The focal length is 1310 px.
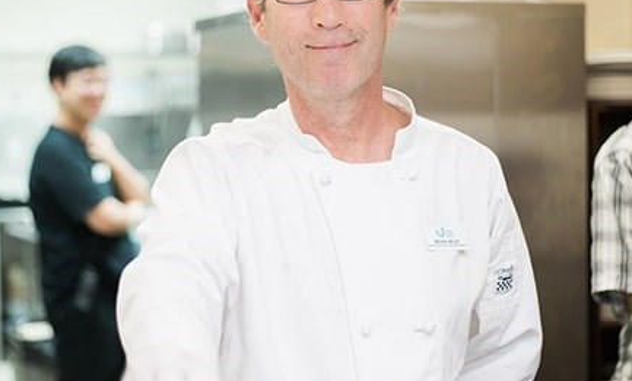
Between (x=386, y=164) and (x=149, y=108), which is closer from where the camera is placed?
(x=386, y=164)

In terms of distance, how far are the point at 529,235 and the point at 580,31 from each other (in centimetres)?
60

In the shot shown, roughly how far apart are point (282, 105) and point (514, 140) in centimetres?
156

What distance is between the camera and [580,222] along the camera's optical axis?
373 centimetres

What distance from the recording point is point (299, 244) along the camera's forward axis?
2128 millimetres

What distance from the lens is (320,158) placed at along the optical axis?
217 cm

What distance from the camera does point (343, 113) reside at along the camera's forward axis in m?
2.16

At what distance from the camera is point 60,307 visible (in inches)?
202

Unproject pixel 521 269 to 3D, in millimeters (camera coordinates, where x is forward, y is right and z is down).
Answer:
(2269, 356, 136)

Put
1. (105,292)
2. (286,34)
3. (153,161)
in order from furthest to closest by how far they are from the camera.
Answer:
(153,161), (105,292), (286,34)

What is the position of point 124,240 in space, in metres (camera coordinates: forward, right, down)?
(5.29, -0.78, 0.20)

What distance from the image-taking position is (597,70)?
3.84 m

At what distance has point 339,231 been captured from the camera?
84.1 inches

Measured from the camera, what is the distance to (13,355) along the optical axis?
6.53m

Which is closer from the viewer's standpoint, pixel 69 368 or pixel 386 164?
pixel 386 164

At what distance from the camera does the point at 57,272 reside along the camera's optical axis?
5104mm

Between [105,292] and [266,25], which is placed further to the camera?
[105,292]

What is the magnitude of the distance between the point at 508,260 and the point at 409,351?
281mm

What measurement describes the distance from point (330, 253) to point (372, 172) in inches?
6.3

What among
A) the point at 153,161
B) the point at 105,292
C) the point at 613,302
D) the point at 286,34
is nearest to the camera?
the point at 286,34

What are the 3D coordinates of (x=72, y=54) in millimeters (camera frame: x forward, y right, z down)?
(5222, -980, -546)

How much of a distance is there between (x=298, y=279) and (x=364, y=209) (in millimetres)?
160

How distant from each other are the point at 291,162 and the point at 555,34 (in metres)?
1.75
